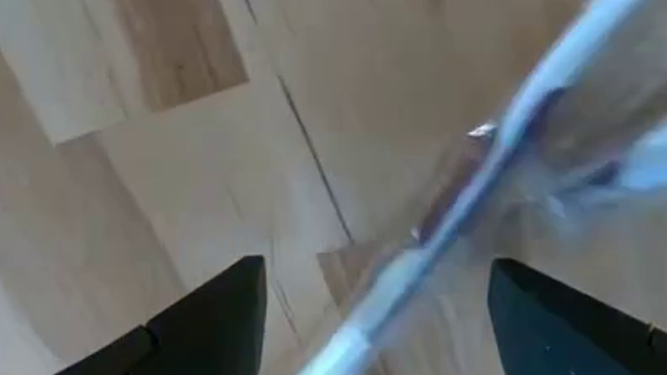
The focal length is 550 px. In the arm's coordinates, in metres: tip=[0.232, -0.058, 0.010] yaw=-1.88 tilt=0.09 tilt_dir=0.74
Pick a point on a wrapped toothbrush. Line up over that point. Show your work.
Wrapped toothbrush: at (491, 210)
Where the gripper would land: (377, 256)
Offset right in the picture ≈ 0.025 m
Offset up in the picture ≈ 0.012 m
Picture right, in the arm's axes = (cos(yaw), sin(yaw)) = (cos(-1.88), sin(-1.88)) = (-0.304, -0.953)
Picture up, in the arm's axes = (-sin(yaw), cos(yaw)) = (0.953, -0.304)
Move = offset right × picture right + offset up × picture up = 0.025 × (-0.304, -0.953) + 0.012 × (0.953, -0.304) = (0.004, -0.027) m
Goal = tip + move = (0.232, -0.058) + (0.004, -0.027) = (0.236, -0.085) m
Length of the move = √(0.004² + (-0.027)²) = 0.027 m
Lined up to begin with (within 0.02 m)? 0.027 ≥ 0.02, so no
